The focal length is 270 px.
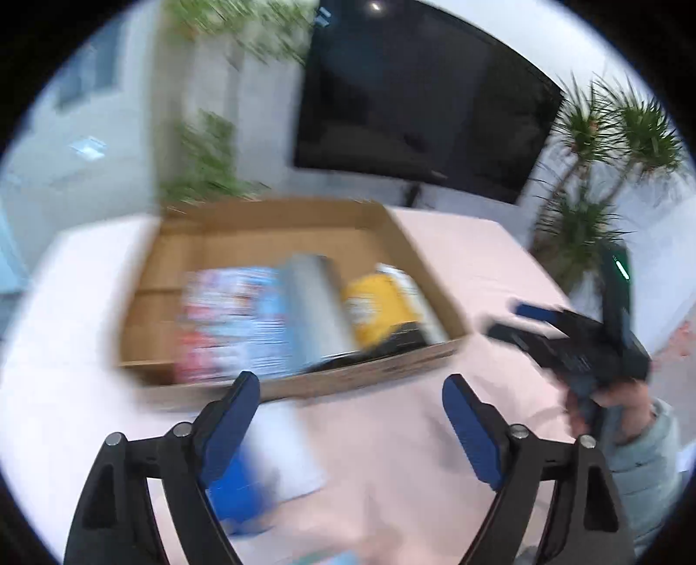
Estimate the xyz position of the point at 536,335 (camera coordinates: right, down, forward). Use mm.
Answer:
(168, 35, 199)

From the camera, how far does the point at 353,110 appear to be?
0.683m

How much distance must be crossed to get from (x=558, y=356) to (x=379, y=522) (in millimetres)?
262

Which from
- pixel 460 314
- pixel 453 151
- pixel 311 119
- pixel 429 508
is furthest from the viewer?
pixel 453 151

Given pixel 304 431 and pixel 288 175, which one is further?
pixel 288 175

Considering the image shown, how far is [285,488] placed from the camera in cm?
24.1

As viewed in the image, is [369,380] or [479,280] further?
[479,280]

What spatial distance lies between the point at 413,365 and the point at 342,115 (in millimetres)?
753

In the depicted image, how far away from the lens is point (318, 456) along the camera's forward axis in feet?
0.907

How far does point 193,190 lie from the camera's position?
779 mm

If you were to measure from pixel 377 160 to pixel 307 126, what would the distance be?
0.270m

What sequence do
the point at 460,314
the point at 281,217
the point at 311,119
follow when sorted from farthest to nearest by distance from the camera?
1. the point at 311,119
2. the point at 281,217
3. the point at 460,314

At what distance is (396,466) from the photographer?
281mm

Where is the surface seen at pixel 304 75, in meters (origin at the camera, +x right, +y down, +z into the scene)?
(-0.135, -0.646, 0.570)

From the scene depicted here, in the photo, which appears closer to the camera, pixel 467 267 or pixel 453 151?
pixel 467 267

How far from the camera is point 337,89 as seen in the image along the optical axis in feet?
2.040

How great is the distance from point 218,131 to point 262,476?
1.067 metres

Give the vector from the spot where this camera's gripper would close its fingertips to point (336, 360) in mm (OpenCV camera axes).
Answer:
(-17, 39, 169)

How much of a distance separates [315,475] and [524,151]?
1319mm

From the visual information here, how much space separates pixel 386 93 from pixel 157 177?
735mm

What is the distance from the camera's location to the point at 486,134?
799mm

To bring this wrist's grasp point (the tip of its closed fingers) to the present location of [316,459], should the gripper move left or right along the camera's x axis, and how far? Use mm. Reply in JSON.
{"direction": "left", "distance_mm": 41}

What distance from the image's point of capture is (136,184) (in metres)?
0.540

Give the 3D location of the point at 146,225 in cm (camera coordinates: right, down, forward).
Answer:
(-48.9, -17.1, 48.4)

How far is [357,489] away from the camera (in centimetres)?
25.4

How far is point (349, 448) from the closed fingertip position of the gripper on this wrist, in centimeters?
22.1

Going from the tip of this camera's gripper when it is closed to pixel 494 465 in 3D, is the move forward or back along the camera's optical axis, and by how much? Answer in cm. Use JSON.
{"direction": "back", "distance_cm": 6.9}
